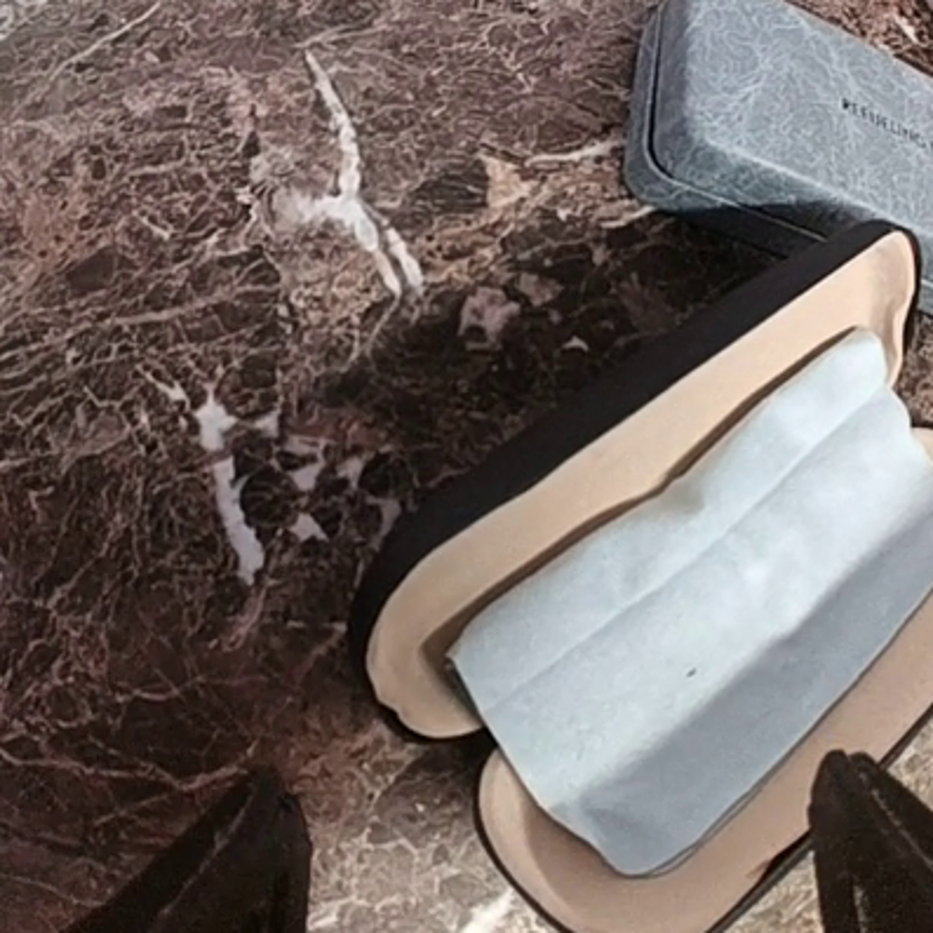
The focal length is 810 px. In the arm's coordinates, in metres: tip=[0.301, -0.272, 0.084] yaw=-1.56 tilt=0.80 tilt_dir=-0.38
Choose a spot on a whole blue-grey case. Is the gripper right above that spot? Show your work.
Whole blue-grey case: pixel (781, 130)
Going straight down, the gripper lands at: (452, 746)
Error right in the picture ~ 0.073 m
Error up in the picture ~ 0.137 m
Picture right, in the arm's axes = (cos(yaw), sin(yaw)) = (cos(-1.56), sin(-1.56)) = (0.011, -1.000)
Picture up, in the arm's axes = (-sin(yaw), cos(yaw)) = (1.000, 0.011)
Move = error right * picture right + error up * picture up = 0.073 * (0.011, -1.000) + 0.137 * (1.000, 0.011) = (0.138, -0.071) m
Goal = tip + move = (0.301, -0.272) + (0.138, -0.071) = (0.439, -0.343) m
Length of the move = sqrt(0.138**2 + (-0.071)**2) = 0.155 m
Lined up (within 0.02 m)? 0.155 >= 0.02, so no
